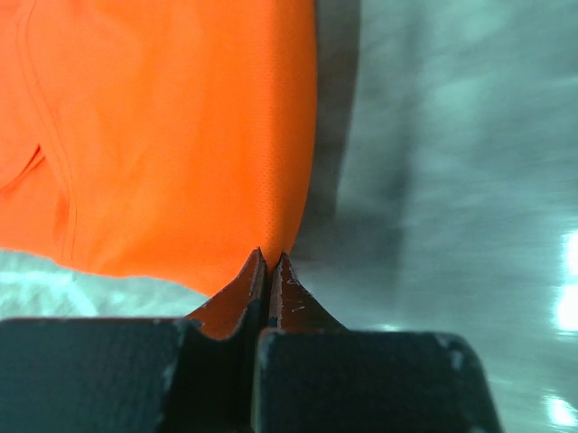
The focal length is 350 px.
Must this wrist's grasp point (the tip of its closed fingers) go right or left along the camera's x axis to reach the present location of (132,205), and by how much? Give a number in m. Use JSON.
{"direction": "left", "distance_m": 0.086}

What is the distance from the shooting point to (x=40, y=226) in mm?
251

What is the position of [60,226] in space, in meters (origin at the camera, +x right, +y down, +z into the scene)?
(-0.157, 0.006, 0.241)

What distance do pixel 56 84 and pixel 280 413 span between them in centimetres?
26.6

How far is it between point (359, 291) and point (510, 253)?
0.209 ft

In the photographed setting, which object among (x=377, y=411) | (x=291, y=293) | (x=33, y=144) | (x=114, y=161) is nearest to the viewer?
(x=377, y=411)

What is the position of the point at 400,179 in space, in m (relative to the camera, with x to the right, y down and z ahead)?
(0.048, -0.017, 0.152)

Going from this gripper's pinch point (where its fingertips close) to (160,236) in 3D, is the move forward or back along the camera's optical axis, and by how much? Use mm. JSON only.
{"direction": "forward", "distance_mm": 49}

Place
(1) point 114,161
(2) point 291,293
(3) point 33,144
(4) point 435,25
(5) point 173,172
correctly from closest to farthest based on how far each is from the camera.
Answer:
(2) point 291,293, (4) point 435,25, (5) point 173,172, (1) point 114,161, (3) point 33,144

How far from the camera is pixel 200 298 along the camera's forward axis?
0.206m

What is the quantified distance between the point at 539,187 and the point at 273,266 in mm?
103

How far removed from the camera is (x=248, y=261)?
5.25 inches

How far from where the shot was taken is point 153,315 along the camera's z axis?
22.5 centimetres

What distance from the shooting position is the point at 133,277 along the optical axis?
0.756ft

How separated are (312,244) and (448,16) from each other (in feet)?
0.364

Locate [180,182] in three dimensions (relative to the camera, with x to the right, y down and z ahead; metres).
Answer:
(-0.058, -0.019, 0.189)

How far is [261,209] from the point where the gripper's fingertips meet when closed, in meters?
0.023

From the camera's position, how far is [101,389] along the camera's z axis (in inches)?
1.19

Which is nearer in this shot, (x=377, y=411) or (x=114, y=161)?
(x=377, y=411)

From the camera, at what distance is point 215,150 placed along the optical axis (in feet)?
0.578

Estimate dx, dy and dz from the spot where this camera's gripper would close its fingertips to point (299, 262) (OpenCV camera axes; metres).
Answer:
(0.012, 0.004, 0.027)

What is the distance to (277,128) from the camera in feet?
0.463

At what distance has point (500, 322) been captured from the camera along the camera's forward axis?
14.0 centimetres

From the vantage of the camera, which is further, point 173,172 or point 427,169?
point 173,172

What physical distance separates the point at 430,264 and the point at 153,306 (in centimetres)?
16.9

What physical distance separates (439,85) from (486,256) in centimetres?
7.1

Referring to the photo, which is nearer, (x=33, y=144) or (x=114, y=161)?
(x=114, y=161)
